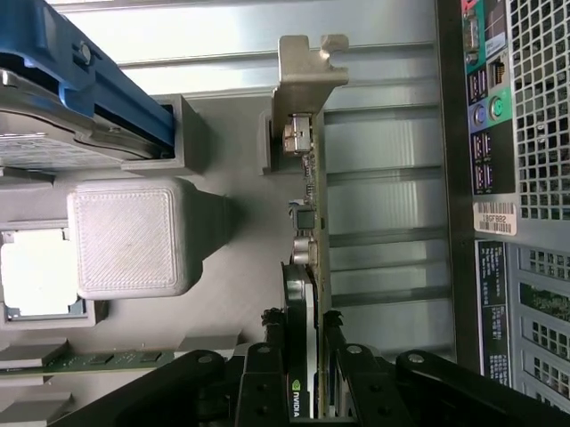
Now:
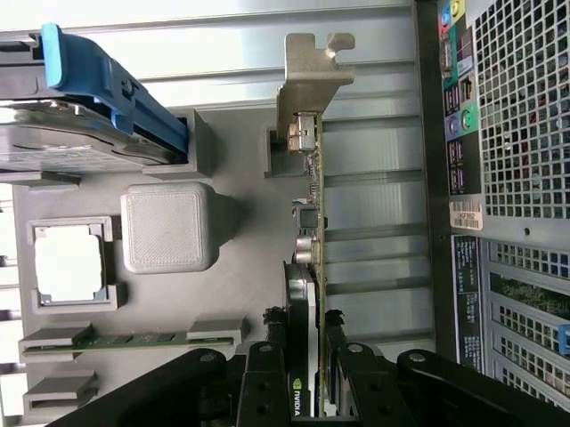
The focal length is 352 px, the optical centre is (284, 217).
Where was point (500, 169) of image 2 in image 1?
[539, 164]
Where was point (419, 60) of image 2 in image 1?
[439, 42]
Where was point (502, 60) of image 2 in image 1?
[547, 34]
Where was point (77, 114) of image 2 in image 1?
[7, 84]
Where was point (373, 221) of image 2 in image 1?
[386, 224]
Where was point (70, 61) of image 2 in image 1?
out of view
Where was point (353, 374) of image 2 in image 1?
on the gripper
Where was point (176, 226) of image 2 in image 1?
[141, 236]
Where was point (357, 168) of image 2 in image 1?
[368, 164]
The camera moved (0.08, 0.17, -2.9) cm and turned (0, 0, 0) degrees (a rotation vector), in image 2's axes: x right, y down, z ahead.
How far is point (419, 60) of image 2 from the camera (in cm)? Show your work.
Same point in image 1: (439, 42)
Lens distortion: small
Without the rotation = (439, 42) rotated by (0, 0, 0) degrees = (439, 42)
Disparity in x = 439 - 419 = 20 px
Pixels from centre = 439 - 284 = 155 px
Depth = (focal length * move right - pixels from centre * move ahead) / disparity = (352 * 0.08 - 155 * (-2.9)) / 20 = (28.16 - (-449.5)) / 20 = 477.66 / 20 = 23.9 cm
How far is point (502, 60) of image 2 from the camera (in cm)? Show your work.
Same point in image 1: (547, 34)
Lens distortion: small
Without the rotation = (547, 34) rotated by (0, 0, 0) degrees = (547, 34)
Disparity in x = 547 - 502 = 45 px
Pixels from centre = 547 - 284 = 263 px
Depth = (focal length * move right - pixels from centre * move ahead) / disparity = (352 * 0.08 - 263 * (-2.9)) / 45 = (28.16 - (-762.7)) / 45 = 790.86 / 45 = 17.6 cm
